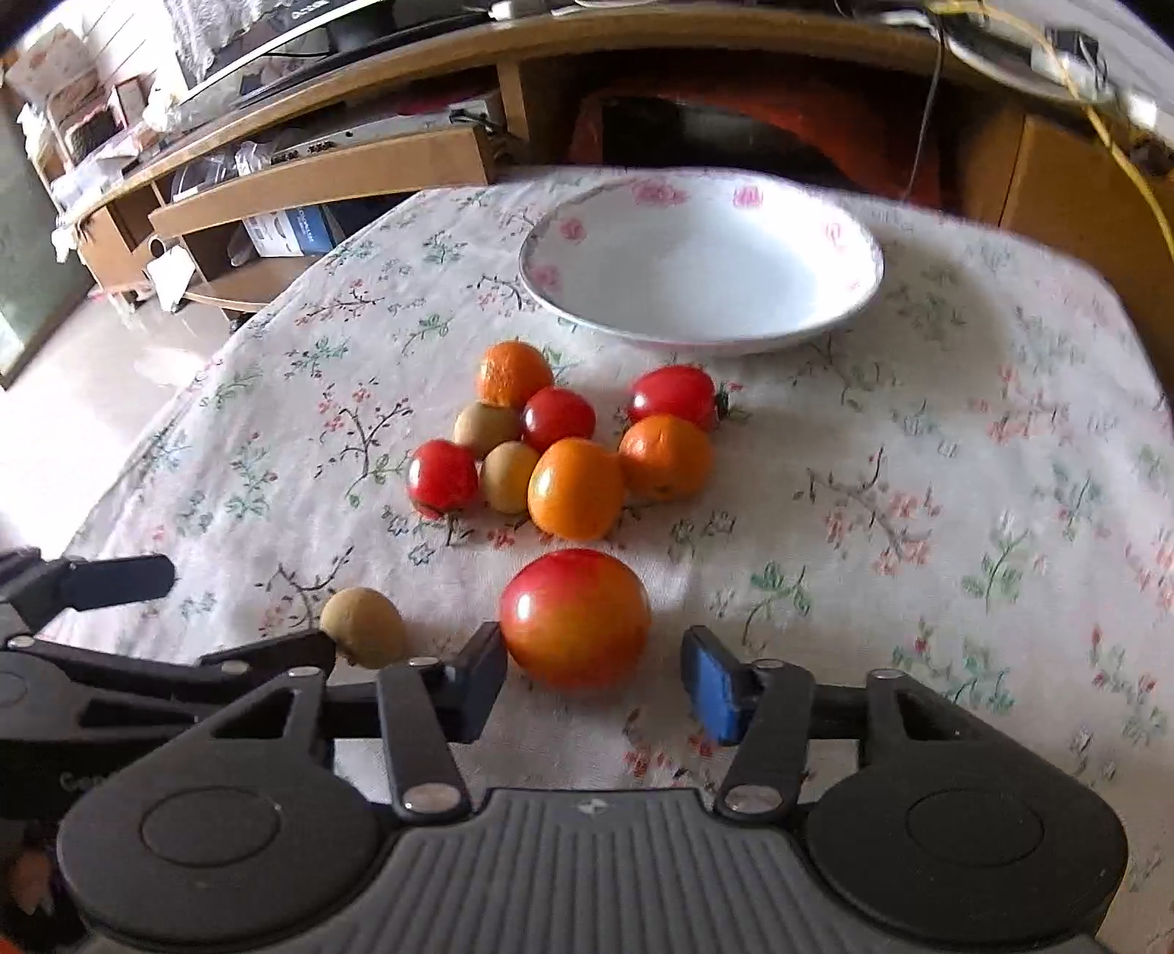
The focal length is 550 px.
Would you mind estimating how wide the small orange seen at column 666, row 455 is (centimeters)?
Side to side, the width of the small orange seen at column 666, row 455 is about 3.1 centimeters.
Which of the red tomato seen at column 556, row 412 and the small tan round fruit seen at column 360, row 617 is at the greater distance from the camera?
Of the red tomato seen at column 556, row 412 and the small tan round fruit seen at column 360, row 617, the one sitting further away is the red tomato.
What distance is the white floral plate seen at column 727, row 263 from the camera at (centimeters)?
The estimated depth of the white floral plate seen at column 727, row 263 from the camera is 27.6 centimeters.
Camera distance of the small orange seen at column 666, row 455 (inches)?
The range from the camera to the small orange seen at column 666, row 455 is 7.1 inches.
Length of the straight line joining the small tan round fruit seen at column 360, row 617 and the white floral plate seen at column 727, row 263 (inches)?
A string stretched from the small tan round fruit seen at column 360, row 617 to the white floral plate seen at column 727, row 263 would measure 10.0 inches.
